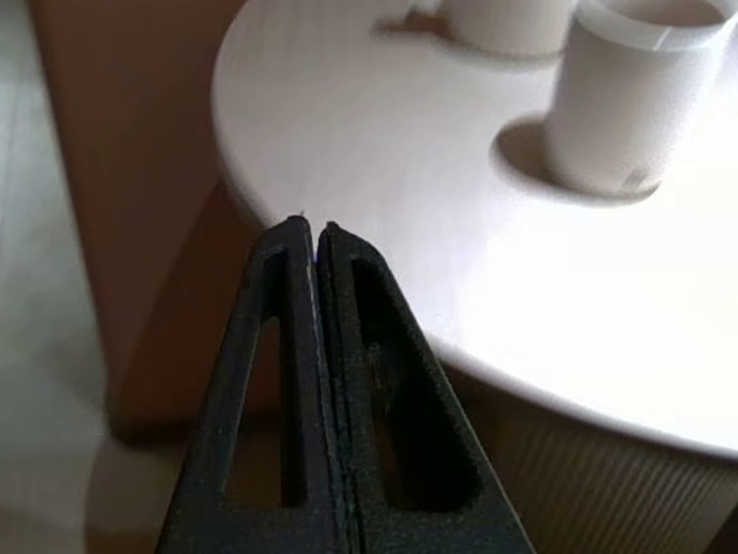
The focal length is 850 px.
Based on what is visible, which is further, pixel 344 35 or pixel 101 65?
pixel 101 65

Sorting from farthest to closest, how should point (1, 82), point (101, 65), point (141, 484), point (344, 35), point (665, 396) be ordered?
point (1, 82)
point (141, 484)
point (101, 65)
point (344, 35)
point (665, 396)

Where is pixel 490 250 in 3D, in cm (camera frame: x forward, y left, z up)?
(45.7, -6.0, 1.4)

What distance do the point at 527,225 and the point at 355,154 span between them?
0.356 ft

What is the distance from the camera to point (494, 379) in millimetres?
399

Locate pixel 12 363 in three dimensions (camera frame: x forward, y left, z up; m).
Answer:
(1.274, 0.566, -0.138)

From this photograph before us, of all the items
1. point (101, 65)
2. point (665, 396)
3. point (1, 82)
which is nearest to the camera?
point (665, 396)

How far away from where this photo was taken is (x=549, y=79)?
57.5cm

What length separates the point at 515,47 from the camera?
1.918 feet

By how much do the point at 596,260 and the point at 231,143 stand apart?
219 mm

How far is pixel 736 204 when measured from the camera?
49.3cm

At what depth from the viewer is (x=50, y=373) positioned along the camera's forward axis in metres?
1.268

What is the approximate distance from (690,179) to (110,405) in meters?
0.909

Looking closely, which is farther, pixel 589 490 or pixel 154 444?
pixel 154 444

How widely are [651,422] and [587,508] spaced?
19.31 inches

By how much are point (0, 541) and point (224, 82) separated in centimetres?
80.3

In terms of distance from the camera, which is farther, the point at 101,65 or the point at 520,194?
the point at 101,65

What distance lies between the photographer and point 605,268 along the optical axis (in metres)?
0.452

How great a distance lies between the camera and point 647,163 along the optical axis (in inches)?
18.94

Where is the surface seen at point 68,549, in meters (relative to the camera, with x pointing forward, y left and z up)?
(1.069, 0.398, -0.361)

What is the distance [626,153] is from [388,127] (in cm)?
13.9

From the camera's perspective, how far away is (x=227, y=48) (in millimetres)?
593

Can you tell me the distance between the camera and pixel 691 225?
479mm
